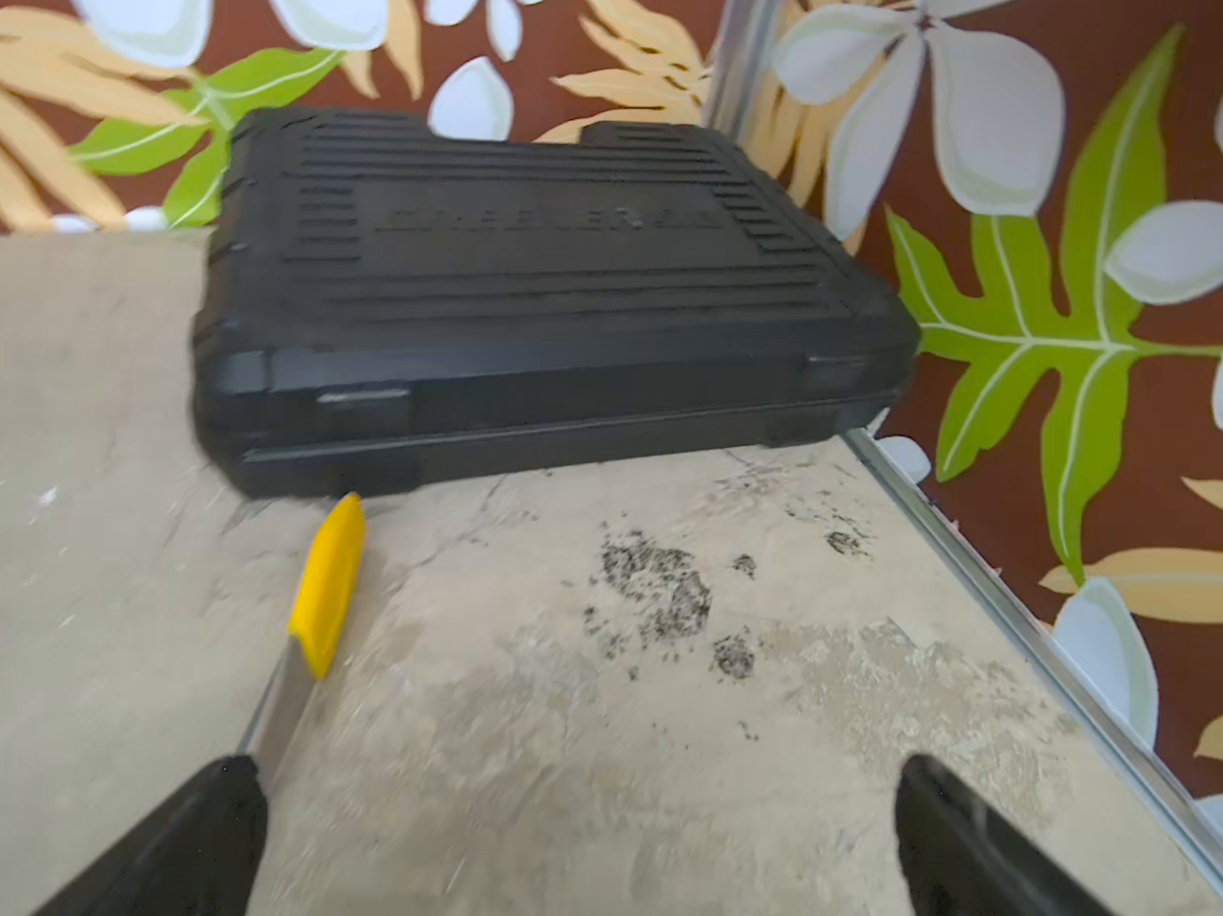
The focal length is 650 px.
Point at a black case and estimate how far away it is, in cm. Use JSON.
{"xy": [469, 308], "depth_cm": 29.8}
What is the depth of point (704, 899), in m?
0.22
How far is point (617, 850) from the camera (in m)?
0.22
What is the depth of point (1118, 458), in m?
0.33
